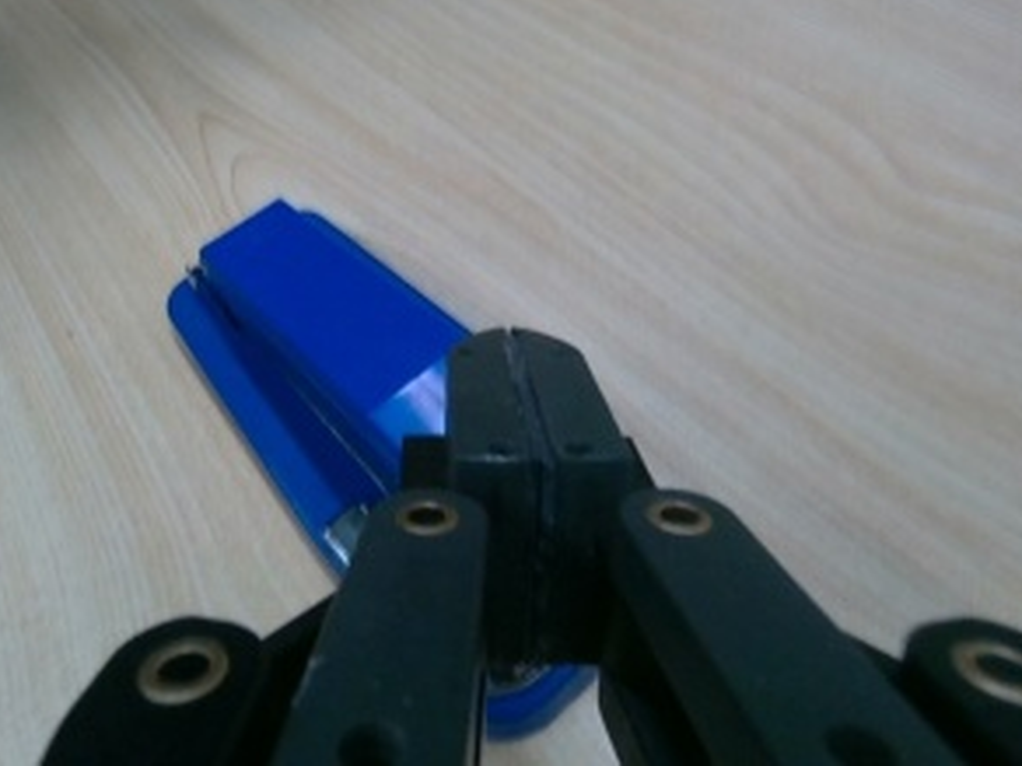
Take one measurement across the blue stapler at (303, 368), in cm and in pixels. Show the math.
Real size ≈ 5.0 cm
Edges: (248, 440), (384, 266)
Size in pixels = √((384 - 248)² + (440 - 266)²) = 221 px
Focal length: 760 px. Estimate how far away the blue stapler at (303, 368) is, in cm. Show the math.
Depth = focal length × real size / size in pixels = 760 × 5.0 / 221 = 17.2 cm
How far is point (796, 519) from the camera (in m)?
0.147
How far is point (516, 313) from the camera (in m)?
0.187
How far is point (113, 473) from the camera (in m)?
0.177
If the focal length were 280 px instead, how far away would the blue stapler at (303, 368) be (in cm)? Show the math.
Depth = focal length × real size / size in pixels = 280 × 5.0 / 221 = 6.3 cm
